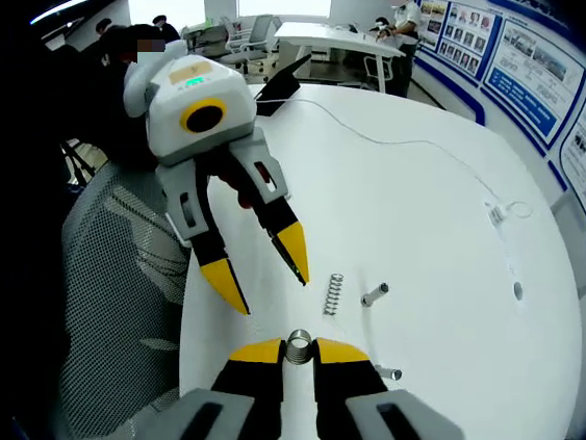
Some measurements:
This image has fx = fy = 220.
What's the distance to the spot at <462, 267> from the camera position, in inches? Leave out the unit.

10.8

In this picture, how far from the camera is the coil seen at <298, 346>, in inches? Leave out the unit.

4.2

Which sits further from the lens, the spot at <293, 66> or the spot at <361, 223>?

spot at <293, 66>

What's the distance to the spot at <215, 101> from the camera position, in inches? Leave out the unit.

4.1

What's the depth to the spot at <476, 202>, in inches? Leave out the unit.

14.2

